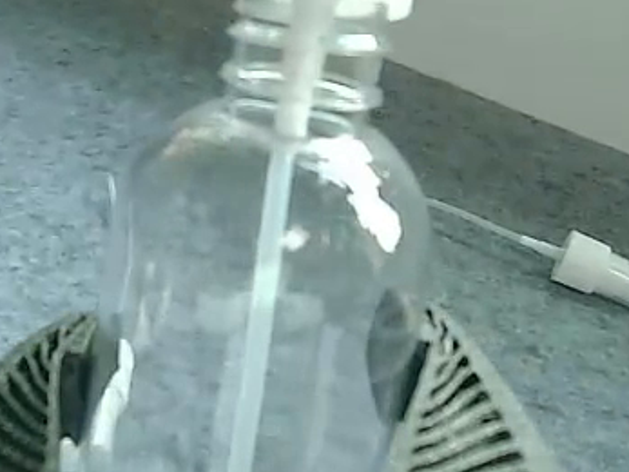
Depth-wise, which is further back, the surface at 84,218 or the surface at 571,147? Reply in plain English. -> The farther one is the surface at 571,147.
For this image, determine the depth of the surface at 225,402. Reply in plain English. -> About 10.1 cm from the camera.
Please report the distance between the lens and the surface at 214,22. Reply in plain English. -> I'd say 51.6 cm.
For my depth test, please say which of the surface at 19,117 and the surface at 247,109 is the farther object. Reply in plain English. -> The surface at 19,117, it's more distant.
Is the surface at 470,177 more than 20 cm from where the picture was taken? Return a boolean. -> True
